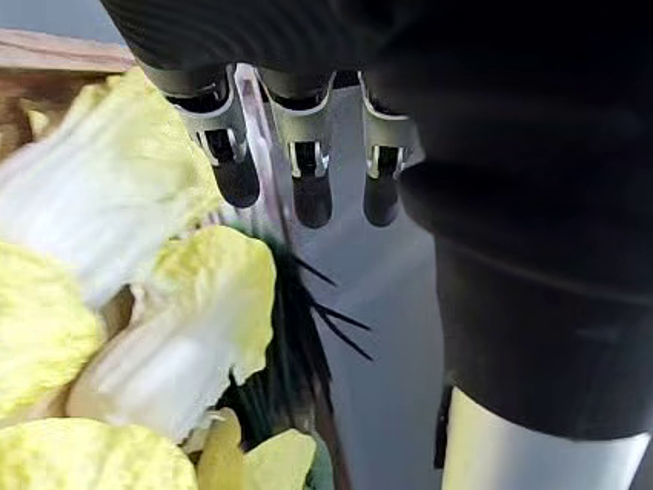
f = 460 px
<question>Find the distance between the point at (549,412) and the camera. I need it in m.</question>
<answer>0.060 meters</answer>
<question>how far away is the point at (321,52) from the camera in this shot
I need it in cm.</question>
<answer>8.2 centimeters</answer>
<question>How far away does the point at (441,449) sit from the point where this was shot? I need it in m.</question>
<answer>0.084 meters</answer>
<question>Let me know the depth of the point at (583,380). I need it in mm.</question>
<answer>57 millimeters</answer>
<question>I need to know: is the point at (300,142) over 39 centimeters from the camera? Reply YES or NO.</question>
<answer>NO</answer>
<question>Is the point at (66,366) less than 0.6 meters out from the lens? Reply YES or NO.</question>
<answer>YES</answer>
